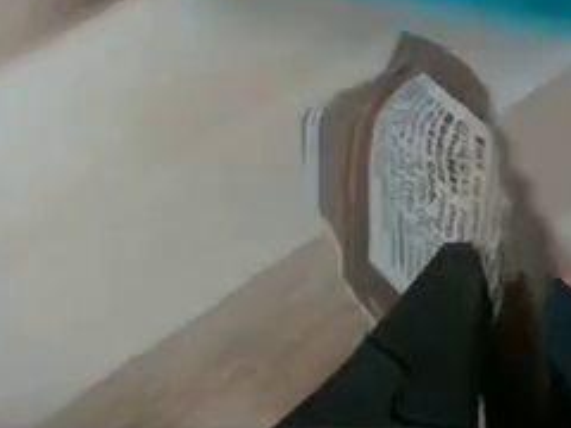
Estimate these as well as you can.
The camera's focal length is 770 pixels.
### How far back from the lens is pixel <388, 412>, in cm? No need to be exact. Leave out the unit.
6

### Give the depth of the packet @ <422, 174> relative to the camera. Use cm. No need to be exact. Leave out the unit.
12

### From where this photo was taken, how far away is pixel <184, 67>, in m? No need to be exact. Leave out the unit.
0.22

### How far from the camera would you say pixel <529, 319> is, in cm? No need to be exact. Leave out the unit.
8

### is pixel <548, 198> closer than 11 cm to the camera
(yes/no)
no

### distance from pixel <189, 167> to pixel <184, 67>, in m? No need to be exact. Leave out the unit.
0.03

